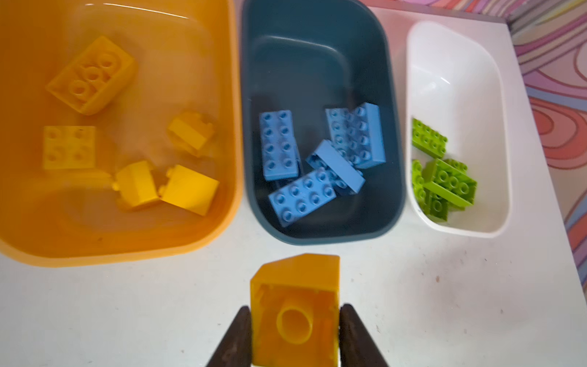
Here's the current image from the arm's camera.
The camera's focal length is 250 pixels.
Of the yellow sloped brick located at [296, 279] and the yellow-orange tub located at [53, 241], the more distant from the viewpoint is the yellow-orange tub.
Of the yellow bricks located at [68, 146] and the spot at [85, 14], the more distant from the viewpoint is the spot at [85, 14].
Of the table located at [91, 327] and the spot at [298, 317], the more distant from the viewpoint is the table located at [91, 327].
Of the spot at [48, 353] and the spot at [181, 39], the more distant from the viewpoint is the spot at [181, 39].
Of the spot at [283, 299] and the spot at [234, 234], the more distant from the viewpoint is the spot at [234, 234].
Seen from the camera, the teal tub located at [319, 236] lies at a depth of 22.5 centimeters.
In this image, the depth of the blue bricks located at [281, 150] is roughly 23.5 centimeters.
